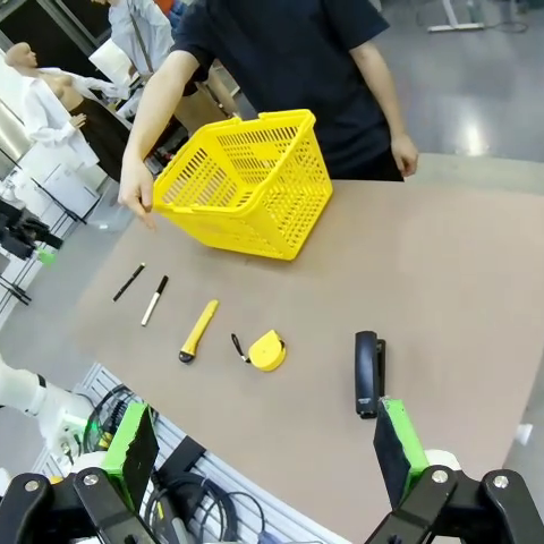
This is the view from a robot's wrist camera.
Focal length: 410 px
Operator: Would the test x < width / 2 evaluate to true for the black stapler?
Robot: no
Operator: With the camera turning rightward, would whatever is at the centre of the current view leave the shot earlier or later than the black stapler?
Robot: earlier
